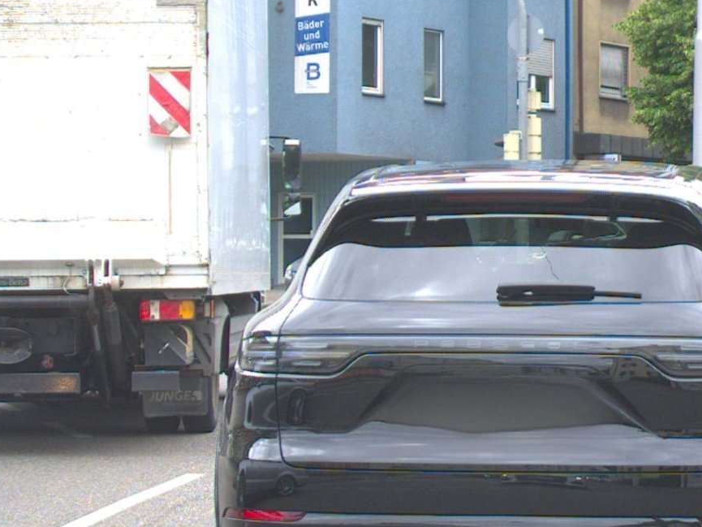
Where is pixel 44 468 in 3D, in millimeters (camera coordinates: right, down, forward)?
(-1800, 1196, 16466)

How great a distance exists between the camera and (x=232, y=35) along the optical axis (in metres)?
17.1

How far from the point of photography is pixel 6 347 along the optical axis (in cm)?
1675

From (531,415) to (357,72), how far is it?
5081cm

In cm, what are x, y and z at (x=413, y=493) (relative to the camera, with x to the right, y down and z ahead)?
(18, 66, 810)

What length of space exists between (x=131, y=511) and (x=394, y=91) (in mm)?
46270

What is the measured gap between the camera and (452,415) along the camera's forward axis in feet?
26.7

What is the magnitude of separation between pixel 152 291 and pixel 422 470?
839cm

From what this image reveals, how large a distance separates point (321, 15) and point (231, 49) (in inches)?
1665

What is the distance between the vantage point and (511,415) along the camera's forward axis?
26.6ft

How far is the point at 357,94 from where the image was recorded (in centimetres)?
5870

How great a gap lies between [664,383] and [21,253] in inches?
350

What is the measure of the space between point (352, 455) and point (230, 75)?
8717 millimetres

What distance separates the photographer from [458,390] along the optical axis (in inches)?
321

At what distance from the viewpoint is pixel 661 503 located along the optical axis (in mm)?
8063

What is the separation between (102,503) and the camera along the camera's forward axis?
1433 centimetres

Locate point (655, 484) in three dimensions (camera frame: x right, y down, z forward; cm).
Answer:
(88, 64, 803)

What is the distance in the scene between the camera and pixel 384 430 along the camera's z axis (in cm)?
841
